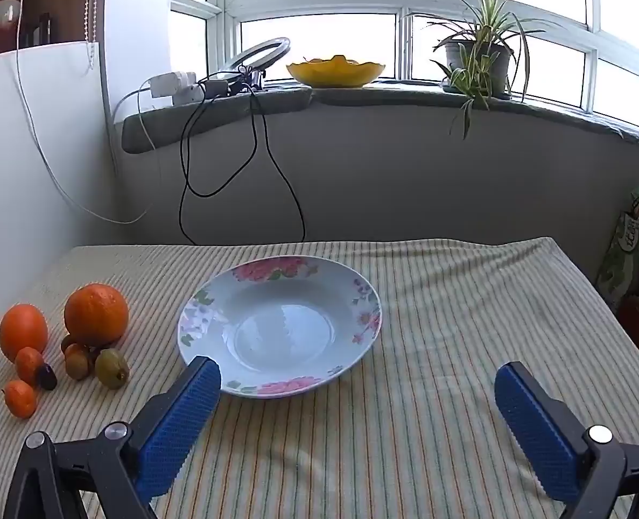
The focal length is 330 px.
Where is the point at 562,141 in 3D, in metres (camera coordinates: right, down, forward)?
(0.461, -0.236, 0.486)

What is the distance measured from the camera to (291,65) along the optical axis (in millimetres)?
549

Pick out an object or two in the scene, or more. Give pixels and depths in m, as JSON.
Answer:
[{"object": "flowered plate", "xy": [279, 326], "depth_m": 0.294}]

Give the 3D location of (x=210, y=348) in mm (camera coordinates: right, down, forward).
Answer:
(-93, 74, 262)

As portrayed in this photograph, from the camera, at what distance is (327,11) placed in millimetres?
955

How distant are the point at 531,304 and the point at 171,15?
1.11 m

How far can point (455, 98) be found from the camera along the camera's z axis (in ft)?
1.61

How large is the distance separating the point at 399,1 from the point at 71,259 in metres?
1.21

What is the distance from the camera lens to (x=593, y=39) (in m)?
0.80

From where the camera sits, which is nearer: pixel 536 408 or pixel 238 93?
pixel 536 408

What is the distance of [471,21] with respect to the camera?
0.90 m

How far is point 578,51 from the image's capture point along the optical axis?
89.3cm

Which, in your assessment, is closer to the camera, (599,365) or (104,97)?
(599,365)

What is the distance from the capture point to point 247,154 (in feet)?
1.90

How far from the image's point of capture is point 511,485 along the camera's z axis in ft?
0.48

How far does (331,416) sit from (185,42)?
113.7 cm

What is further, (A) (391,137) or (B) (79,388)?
(A) (391,137)

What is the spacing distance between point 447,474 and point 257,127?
56.7 centimetres
